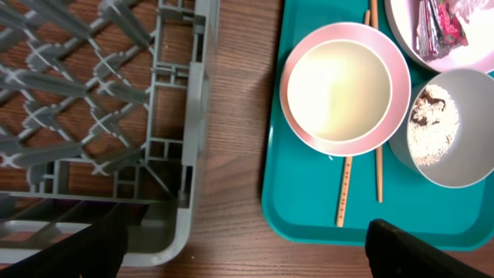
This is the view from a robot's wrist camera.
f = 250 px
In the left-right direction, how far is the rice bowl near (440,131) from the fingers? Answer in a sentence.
The horizontal offset in the image from the tool tip to the rice bowl near (440,131) is 22.4 centimeters to the right.
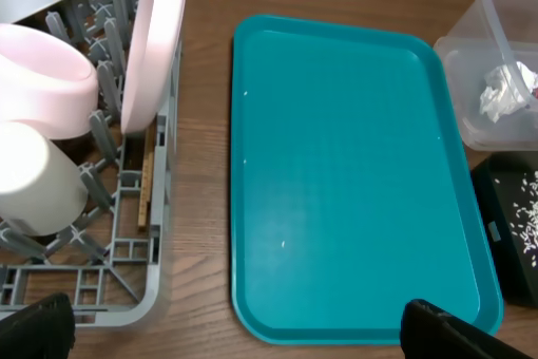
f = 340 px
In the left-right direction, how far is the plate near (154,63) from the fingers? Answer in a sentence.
The horizontal offset in the image from the tool tip to the plate near (154,63) is 5.9 centimeters to the left.
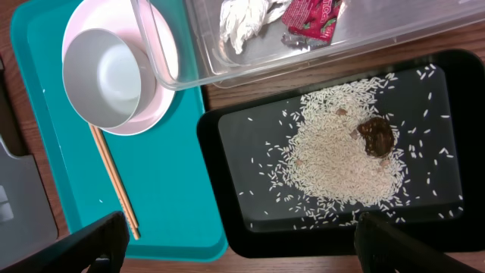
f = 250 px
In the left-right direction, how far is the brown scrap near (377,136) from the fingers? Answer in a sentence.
The horizontal offset in the image from the tool tip to the brown scrap near (377,136) is 13.5 centimeters to the right.
